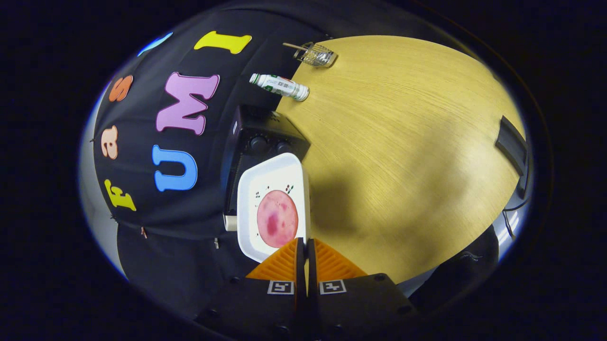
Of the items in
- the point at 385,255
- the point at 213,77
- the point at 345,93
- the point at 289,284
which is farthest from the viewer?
the point at 213,77

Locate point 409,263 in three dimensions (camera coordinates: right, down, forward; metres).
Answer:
(0.159, 0.156, 0.165)

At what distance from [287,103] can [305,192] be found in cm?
59.2

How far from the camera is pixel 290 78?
0.67m

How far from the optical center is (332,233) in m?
0.32

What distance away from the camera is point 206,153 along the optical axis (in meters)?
0.71

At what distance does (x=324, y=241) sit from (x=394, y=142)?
28.8 cm

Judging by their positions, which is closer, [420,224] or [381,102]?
[420,224]

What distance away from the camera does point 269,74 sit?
607 mm

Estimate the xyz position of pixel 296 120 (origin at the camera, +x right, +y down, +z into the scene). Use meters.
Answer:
(-0.040, -0.227, 0.514)

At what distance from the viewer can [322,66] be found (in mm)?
371

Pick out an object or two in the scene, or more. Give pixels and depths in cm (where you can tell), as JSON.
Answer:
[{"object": "small wire basket", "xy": [317, 54]}, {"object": "black toaster oven", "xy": [258, 135], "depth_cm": 31.8}, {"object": "light wooden table", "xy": [403, 142], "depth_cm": 20.8}, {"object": "white square plate", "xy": [265, 182], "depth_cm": 22.7}]

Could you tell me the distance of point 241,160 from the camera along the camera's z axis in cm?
34.2

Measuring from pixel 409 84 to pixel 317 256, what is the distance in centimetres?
32.1

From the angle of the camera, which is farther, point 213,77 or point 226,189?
point 213,77

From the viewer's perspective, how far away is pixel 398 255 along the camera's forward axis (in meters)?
0.19

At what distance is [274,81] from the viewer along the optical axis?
1.215 feet

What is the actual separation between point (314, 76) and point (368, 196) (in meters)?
0.49
